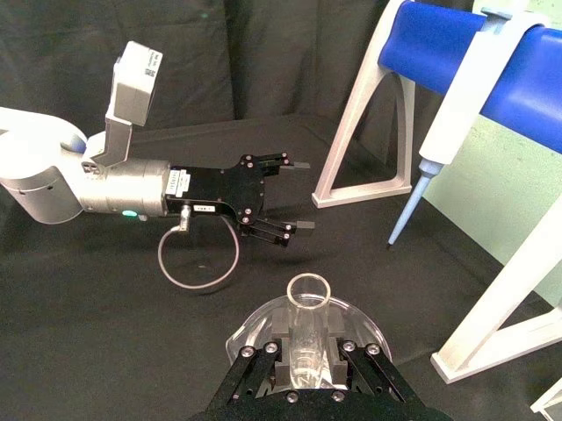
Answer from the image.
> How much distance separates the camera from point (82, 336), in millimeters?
Close to 339 millimeters.
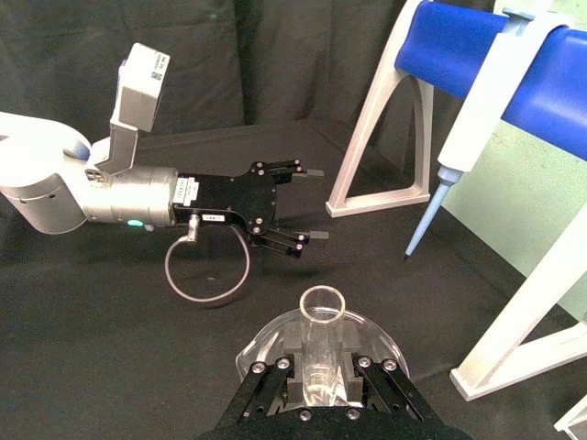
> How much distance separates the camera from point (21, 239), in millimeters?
Close to 458 millimeters.
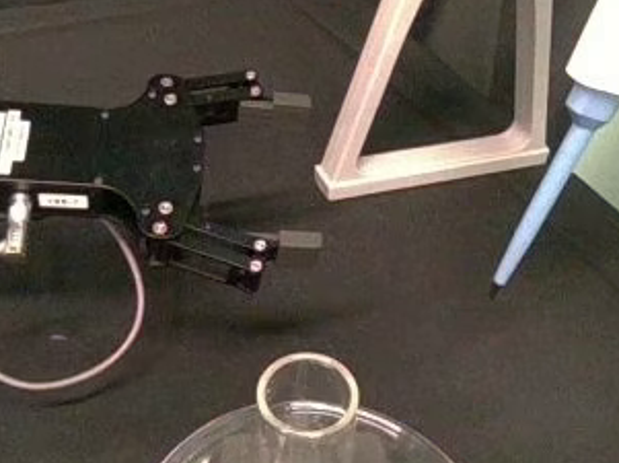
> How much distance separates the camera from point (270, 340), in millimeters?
Close to 424 millimeters.
